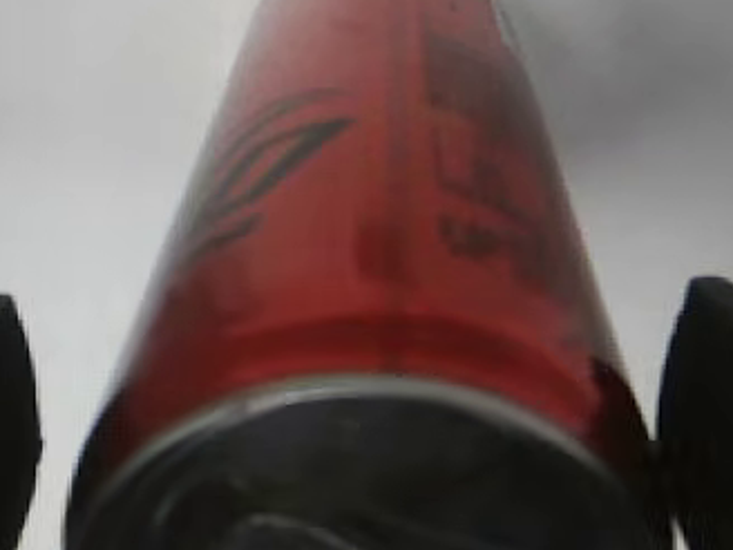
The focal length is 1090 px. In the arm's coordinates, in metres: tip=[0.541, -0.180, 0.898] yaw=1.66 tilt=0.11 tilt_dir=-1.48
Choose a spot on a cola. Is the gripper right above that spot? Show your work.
Cola: at (369, 213)
Going straight down, the gripper lands at: (351, 379)
Gap right in the picture ≈ 0.002 m
Gap up in the picture ≈ 0.024 m
Picture right, in the arm's axes = (cos(yaw), sin(yaw)) = (cos(1.66), sin(1.66)) = (-0.089, 0.996)
Picture up, in the arm's axes = (-sin(yaw), cos(yaw)) = (-0.996, -0.089)
Move = gap right × picture right + gap up × picture up = 0.002 × (-0.089, 0.996) + 0.024 × (-0.996, -0.089) = (-0.024, 0.000) m
New position = tip + move = (0.541, -0.180) + (-0.024, 0.000) = (0.517, -0.180) m
Distance to move = √((-0.024)² + 0.000²) = 0.024 m
Lined up (within 0.02 m)? 0.024 ≥ 0.02, so no
